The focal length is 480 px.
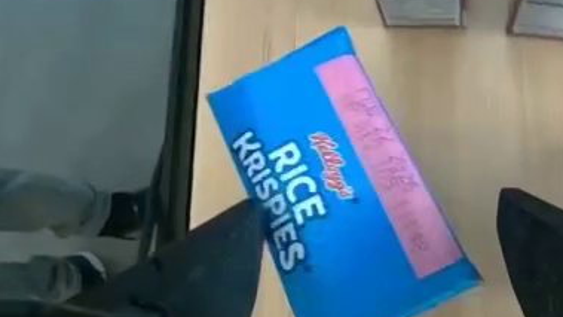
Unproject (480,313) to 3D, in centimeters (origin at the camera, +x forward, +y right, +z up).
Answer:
(21.1, 8.9, -6.9)

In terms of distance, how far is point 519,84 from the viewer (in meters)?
0.219

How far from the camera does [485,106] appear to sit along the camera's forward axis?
22.4 centimetres

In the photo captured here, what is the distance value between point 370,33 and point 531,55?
0.082 meters

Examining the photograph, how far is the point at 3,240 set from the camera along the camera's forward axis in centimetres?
133.4

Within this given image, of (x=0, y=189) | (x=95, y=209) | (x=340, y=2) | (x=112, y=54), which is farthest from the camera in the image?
(x=112, y=54)

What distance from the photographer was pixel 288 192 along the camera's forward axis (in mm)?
111

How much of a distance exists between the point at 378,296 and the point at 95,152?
1.379m

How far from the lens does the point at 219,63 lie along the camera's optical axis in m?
0.327

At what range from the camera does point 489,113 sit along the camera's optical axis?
0.222 meters

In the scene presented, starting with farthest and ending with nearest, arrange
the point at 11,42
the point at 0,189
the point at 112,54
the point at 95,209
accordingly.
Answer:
the point at 11,42
the point at 112,54
the point at 95,209
the point at 0,189

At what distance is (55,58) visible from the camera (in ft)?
4.909

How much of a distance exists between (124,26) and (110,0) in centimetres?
10.6

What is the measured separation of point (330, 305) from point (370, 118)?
4.2 centimetres

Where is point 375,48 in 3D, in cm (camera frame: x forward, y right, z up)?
(24.8, 5.0, 5.8)

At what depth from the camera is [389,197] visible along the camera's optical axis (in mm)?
104

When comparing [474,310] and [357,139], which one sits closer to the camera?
[357,139]

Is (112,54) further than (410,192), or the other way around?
(112,54)

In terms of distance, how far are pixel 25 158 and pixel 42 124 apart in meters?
0.105

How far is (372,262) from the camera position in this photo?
0.102 metres

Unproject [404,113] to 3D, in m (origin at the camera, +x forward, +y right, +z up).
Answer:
(0.237, 0.063, 0.023)
